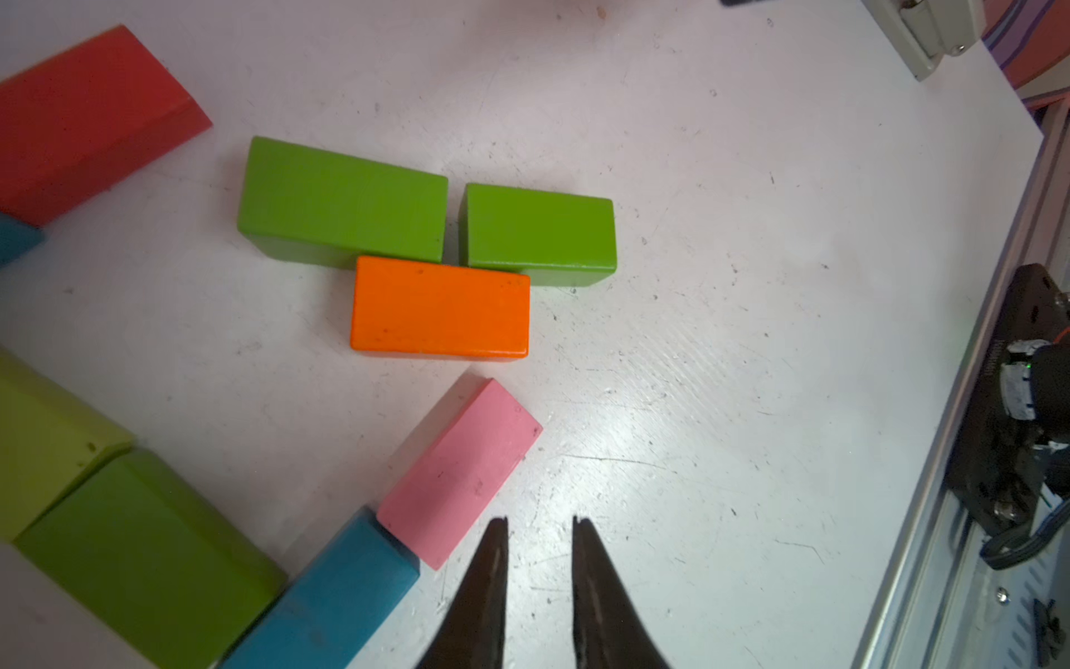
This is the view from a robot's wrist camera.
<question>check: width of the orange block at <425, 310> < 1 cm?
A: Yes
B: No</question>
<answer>B: No</answer>
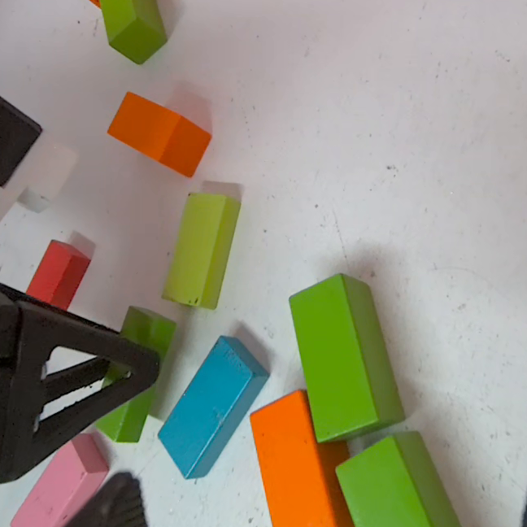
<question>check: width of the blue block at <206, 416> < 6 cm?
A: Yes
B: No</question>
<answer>A: Yes</answer>
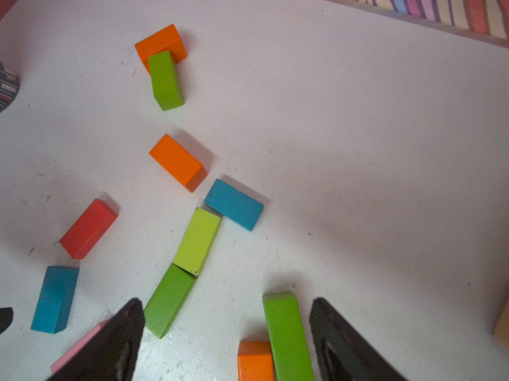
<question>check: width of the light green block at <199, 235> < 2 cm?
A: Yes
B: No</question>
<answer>B: No</answer>
